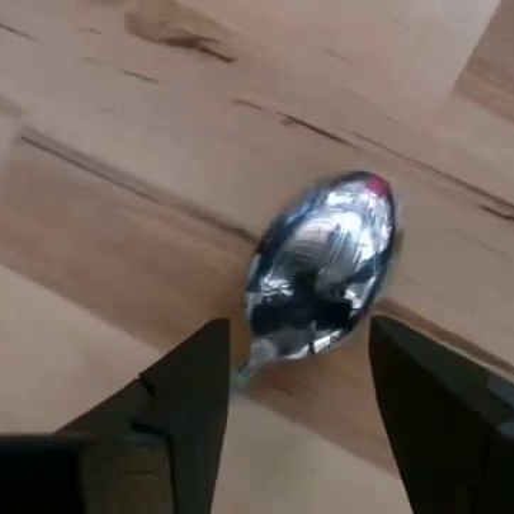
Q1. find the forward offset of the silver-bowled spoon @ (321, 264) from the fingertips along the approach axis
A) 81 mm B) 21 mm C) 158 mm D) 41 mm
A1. B

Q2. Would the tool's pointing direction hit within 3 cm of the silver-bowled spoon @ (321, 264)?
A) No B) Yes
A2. B

